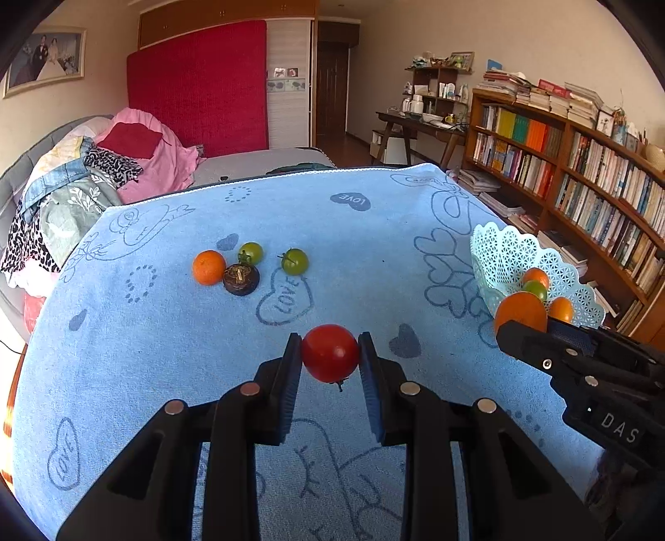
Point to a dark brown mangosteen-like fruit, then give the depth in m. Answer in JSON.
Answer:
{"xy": [241, 280], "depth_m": 0.250}

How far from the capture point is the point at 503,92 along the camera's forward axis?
101.4 cm

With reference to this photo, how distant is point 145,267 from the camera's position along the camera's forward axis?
0.279 meters

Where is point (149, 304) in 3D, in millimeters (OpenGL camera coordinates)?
(-202, -33, -235)

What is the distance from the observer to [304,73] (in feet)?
8.486

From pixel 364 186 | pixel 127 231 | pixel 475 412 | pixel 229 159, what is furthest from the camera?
pixel 229 159

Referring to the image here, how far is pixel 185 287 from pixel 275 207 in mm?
206

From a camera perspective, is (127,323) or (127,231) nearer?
(127,323)

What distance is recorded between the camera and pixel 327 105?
4.546 meters

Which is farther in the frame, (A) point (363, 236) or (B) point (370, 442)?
(A) point (363, 236)

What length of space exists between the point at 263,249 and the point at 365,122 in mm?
4510

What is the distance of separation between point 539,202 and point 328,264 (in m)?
1.466

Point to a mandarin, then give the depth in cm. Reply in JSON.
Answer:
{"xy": [209, 267], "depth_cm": 25.1}

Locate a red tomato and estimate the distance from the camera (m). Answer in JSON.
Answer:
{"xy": [331, 353], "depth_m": 0.112}

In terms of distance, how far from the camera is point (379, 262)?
309 mm

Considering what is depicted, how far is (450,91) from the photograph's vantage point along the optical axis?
63.93 inches

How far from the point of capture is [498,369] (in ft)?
0.647

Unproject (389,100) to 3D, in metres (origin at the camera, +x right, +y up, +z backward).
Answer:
(0.844, 2.469, -2.939)

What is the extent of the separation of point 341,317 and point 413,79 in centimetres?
289.7

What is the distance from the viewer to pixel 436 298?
26.8 cm
